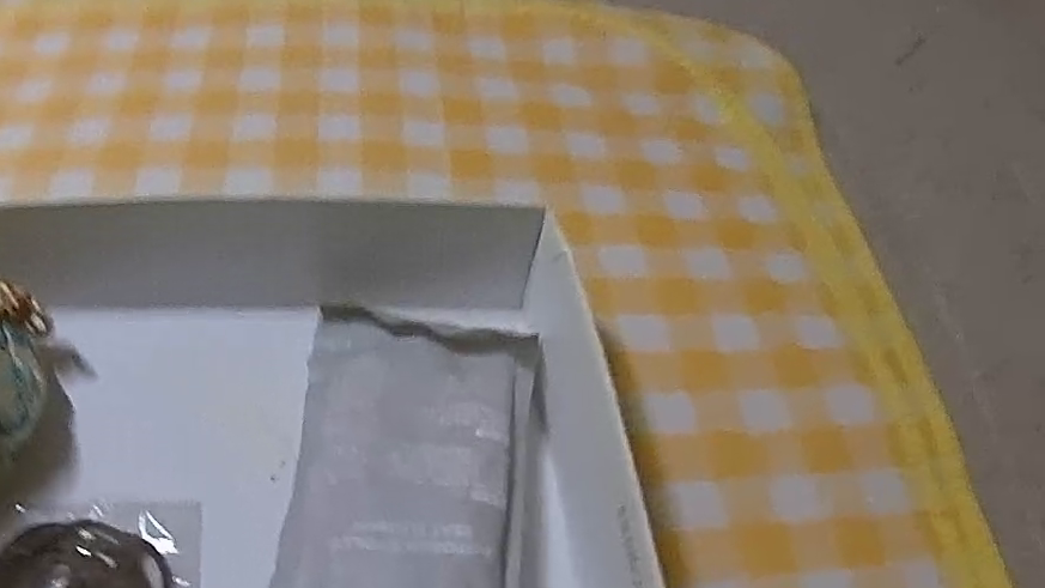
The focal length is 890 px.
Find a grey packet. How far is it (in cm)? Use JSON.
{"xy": [393, 585], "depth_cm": 23.5}
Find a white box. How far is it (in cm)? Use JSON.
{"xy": [187, 303], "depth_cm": 31.6}
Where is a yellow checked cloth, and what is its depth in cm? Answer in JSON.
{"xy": [819, 520], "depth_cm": 29.5}
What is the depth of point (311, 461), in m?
0.267
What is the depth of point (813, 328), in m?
0.354
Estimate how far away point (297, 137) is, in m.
0.389
